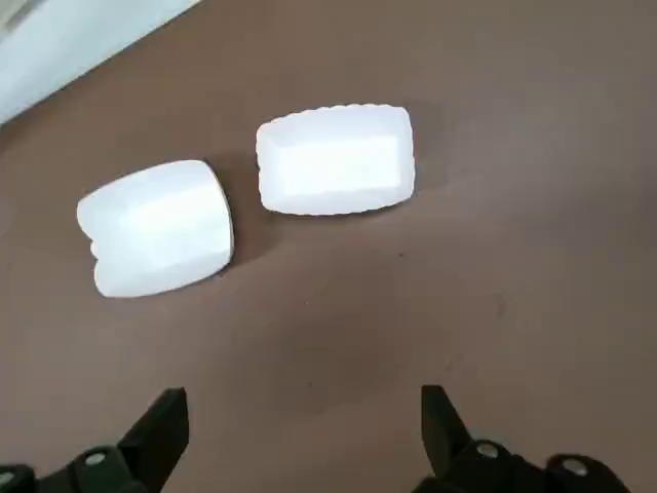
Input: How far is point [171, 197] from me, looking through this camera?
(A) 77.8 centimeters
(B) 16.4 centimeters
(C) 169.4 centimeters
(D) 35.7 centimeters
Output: D
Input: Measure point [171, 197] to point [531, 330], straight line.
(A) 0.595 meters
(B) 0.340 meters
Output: B
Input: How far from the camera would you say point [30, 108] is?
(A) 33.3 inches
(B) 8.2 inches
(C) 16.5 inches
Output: C
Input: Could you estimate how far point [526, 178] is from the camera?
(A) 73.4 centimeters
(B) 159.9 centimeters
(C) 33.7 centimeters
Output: C
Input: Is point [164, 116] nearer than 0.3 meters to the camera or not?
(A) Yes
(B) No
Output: B
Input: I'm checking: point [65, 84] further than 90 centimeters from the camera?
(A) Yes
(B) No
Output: B
